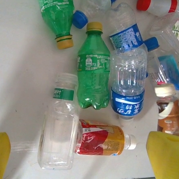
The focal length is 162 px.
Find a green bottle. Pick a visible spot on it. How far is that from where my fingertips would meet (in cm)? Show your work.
Where the fingertips would meet: at (77, 140), depth: about 9.4 cm
Green bottle: at (93, 74), depth: about 28.3 cm
Forward = object depth - fingertip depth = 28.3 - 9.4 = 18.9 cm
Right of the fingertips: about 3.1 cm
Down from the fingertips: about -4.5 cm
Straight-line distance = sqrt(forward^2 + right^2 + down^2) = sqrt(18.9^2 + 3.1^2 + (-4.5)^2) = 19.7 cm
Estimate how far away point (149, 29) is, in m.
0.382
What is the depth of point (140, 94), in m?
0.291
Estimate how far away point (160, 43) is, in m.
0.351
